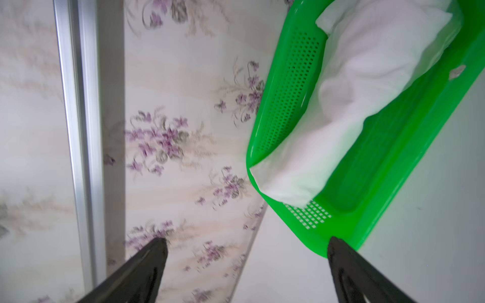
The jaws are nearer to one of the glossy green plastic basket located at column 288, row 92 and the white shorts located at column 367, row 78, namely the white shorts.
